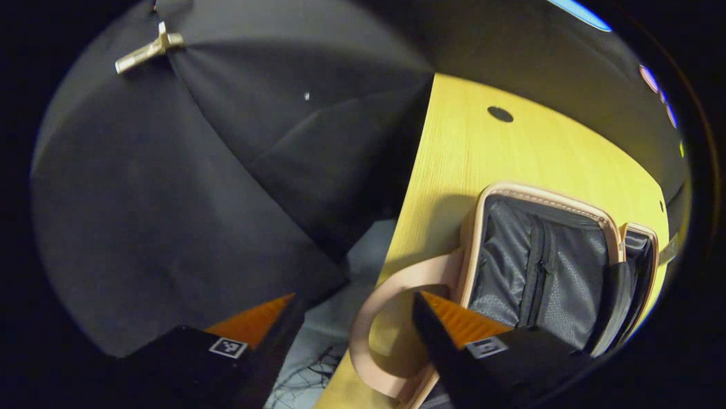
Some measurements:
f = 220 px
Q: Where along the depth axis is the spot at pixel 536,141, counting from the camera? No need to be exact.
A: 29 centimetres
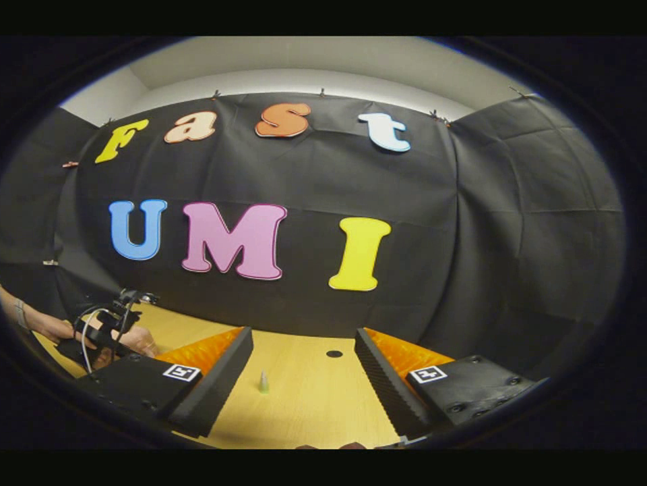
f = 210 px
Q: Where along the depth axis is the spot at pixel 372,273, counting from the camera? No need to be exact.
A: 67 centimetres
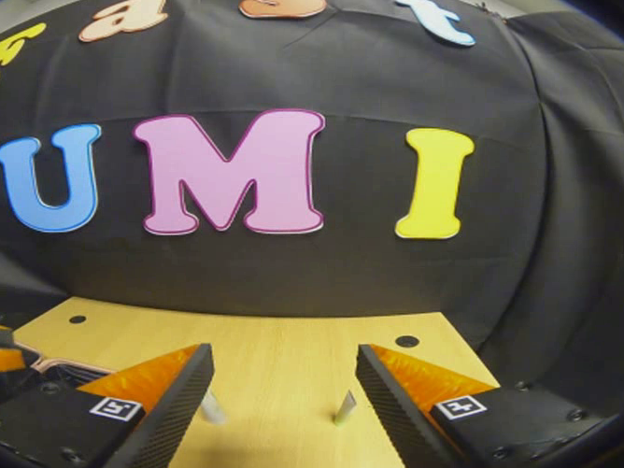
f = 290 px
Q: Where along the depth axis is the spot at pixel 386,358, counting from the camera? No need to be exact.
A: 12 centimetres
